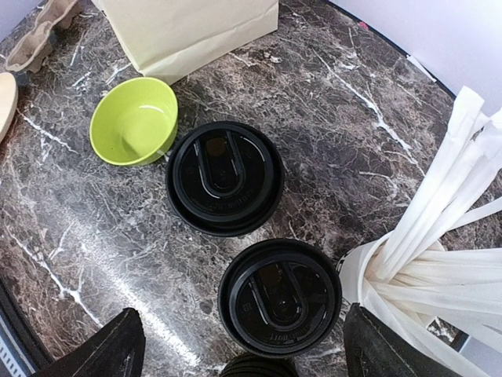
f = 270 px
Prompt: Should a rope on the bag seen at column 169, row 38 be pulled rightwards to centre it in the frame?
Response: Yes

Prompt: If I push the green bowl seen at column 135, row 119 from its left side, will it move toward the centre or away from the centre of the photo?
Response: Toward the centre

